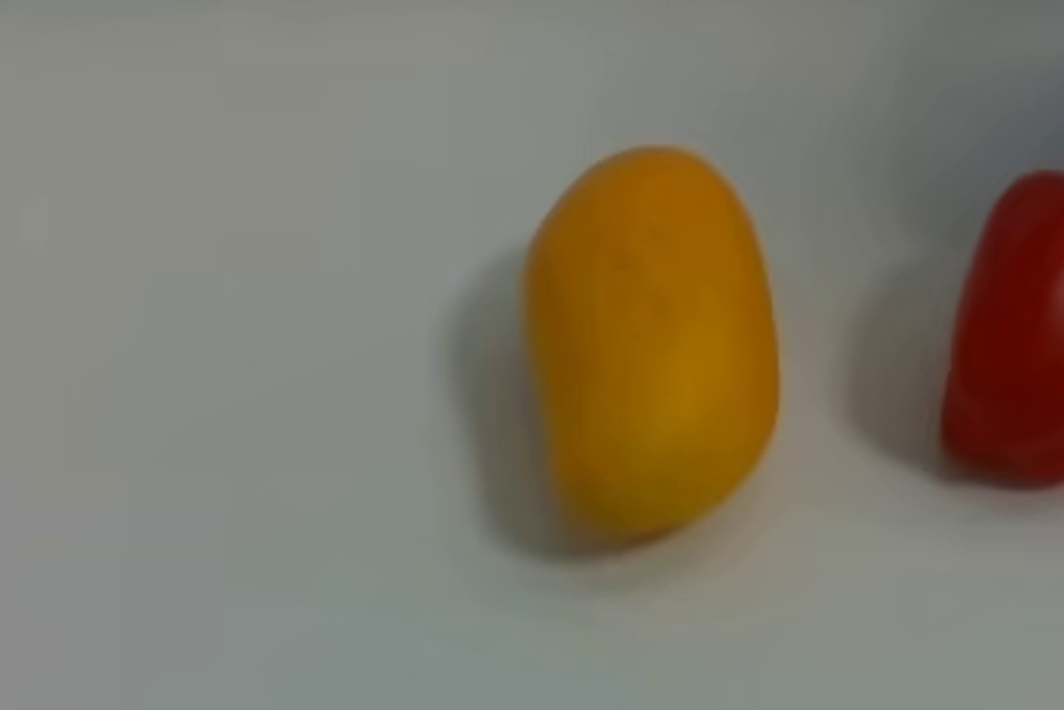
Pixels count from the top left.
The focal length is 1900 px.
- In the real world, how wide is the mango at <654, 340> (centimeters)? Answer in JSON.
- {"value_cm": 5.5}
